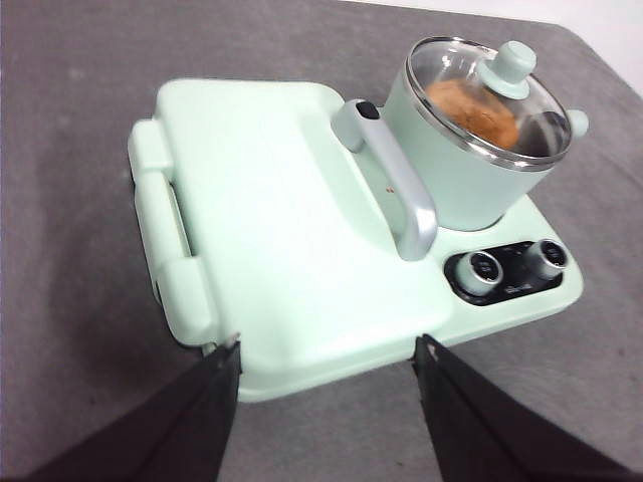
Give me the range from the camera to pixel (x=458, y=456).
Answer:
Looks like 9.1 cm.
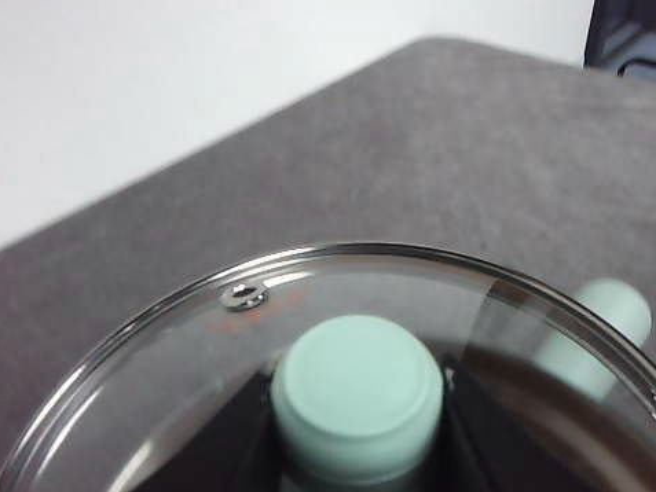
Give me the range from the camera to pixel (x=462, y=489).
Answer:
Looks like 9.7 cm.
